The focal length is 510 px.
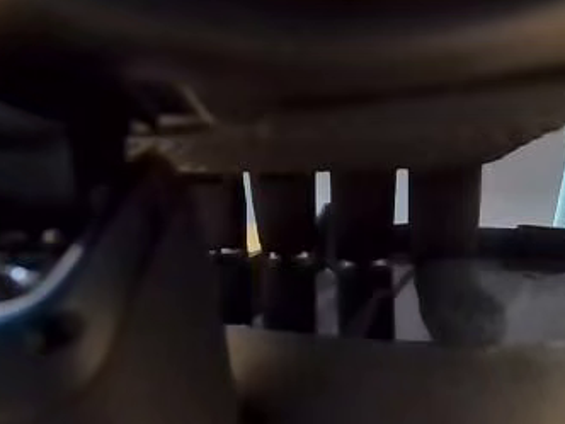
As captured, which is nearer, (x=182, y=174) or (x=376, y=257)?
(x=182, y=174)

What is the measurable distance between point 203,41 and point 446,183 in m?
0.081

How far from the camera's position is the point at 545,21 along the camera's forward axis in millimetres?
54

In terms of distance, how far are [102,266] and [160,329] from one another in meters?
0.012

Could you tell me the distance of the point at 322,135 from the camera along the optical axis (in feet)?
0.226

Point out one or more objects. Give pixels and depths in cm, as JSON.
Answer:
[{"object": "black plastic housing", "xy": [451, 407], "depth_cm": 8.3}]

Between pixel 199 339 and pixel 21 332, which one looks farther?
pixel 199 339

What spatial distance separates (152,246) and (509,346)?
63 millimetres

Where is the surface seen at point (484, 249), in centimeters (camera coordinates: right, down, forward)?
(5.5, 1.0, 14.1)

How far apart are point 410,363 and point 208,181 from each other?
0.053 meters

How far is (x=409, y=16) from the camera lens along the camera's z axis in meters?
0.054

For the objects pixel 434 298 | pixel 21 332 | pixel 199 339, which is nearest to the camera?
pixel 21 332

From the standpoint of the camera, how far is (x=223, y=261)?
11.6 cm

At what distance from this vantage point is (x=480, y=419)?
0.083m

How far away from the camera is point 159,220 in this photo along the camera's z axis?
6.1 centimetres

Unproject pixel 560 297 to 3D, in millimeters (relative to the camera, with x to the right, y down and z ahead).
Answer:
(72, 22, 133)

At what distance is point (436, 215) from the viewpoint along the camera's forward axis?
0.126 m

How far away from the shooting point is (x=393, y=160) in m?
0.079
